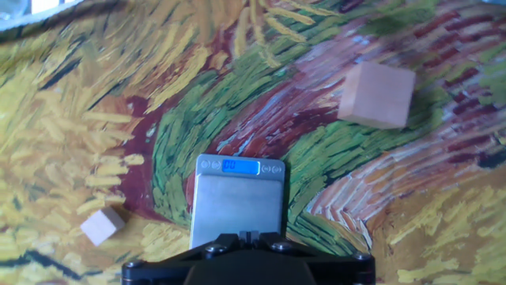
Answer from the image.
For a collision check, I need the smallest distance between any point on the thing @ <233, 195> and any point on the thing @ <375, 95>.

83 millimetres

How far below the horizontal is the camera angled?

89 degrees

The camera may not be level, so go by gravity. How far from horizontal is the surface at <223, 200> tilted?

2 degrees

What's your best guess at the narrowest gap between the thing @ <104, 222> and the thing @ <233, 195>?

76 millimetres

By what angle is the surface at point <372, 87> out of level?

2 degrees

